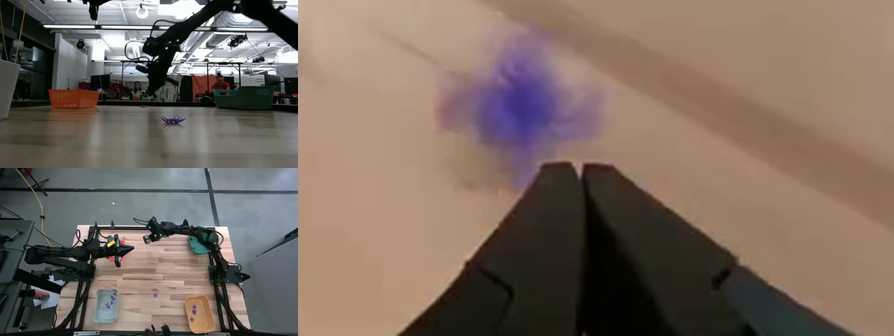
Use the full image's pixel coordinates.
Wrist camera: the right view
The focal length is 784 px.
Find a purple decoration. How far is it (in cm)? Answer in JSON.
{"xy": [518, 107], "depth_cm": 16.1}
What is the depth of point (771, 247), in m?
0.148
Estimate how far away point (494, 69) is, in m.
0.162
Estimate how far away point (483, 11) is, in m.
0.163
